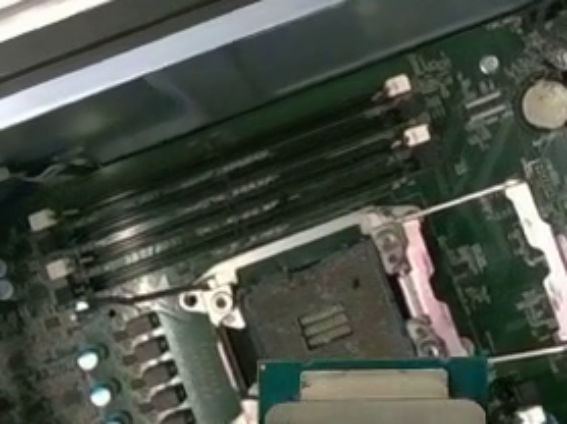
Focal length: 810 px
the spot at [502, 37] camera depth - 321 mm
the spot at [86, 335] distance to camera - 333 mm
camera-to-spot at [96, 296] distance - 329 mm
camera-to-spot at [102, 251] distance - 329 mm
distance from the spot at [233, 51] to the spot at [102, 251] - 126 mm
distance camera to the spot at [233, 51] - 235 mm
